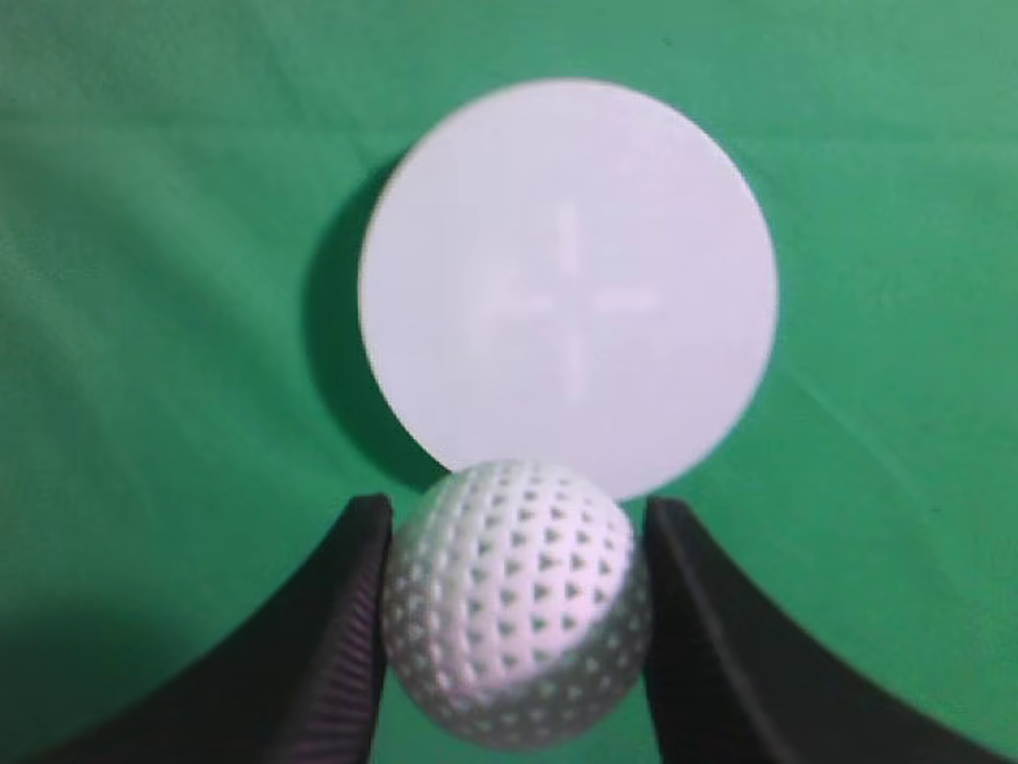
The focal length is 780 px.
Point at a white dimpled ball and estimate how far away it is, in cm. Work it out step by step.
Position in the image: (517, 597)
Opposite edges: (384, 605), (649, 605)
Apparent size = 649 - 384 = 265 px
True size ≈ 3.4 cm
Depth = focal length × true size / apparent size = 780 × 3.4 / 265 = 10.0 cm
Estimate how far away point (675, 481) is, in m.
0.23
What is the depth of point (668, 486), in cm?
23.3
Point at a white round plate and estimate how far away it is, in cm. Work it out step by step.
Position in the image: (570, 274)
Opposite edges: (365, 246), (775, 320)
Apparent size = √((775 - 365)² + (320 - 246)²) = 417 px
True size ≈ 11.8 cm
Depth = focal length × true size / apparent size = 780 × 11.8 / 417 = 22.1 cm
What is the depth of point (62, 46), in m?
0.24
